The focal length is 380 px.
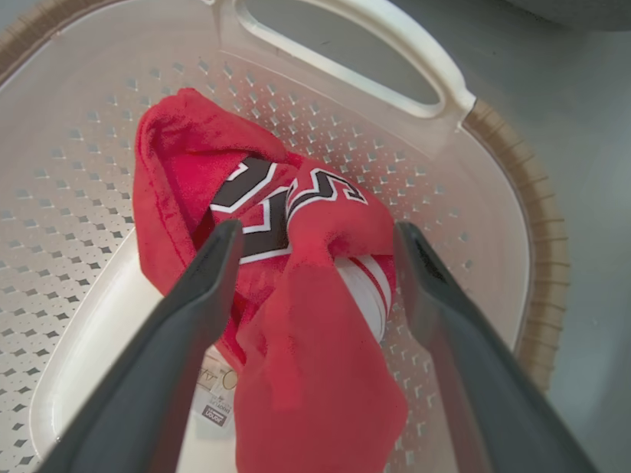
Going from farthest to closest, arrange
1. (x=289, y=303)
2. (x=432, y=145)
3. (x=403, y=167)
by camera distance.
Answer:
(x=403, y=167) → (x=432, y=145) → (x=289, y=303)

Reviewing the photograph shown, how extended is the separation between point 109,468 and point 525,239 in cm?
15.7

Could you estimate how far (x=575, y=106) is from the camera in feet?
1.094

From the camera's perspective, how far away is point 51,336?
0.224 metres

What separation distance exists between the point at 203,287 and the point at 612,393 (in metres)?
0.353

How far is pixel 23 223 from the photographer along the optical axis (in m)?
0.176

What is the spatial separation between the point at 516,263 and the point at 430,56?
0.303ft

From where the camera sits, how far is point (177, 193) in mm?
150

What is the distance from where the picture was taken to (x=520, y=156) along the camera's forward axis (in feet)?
0.480

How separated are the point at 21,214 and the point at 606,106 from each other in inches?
17.84

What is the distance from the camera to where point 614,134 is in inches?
13.03

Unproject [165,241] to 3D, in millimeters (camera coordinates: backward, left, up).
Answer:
(-147, 59, -2)

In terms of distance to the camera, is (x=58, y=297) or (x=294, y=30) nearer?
(x=58, y=297)

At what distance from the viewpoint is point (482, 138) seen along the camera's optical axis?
153mm

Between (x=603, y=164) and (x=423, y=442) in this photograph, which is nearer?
(x=423, y=442)

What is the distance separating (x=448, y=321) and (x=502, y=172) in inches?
4.04

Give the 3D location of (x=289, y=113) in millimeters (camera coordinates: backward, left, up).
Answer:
(-206, 14, 69)

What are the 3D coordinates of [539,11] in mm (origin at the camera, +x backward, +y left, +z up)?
(-275, -173, 173)

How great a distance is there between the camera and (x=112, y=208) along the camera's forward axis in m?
0.225

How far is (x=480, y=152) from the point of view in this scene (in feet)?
0.514

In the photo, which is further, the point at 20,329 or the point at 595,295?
the point at 595,295

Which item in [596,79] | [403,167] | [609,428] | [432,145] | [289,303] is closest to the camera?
[289,303]

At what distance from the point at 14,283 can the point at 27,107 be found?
94 mm
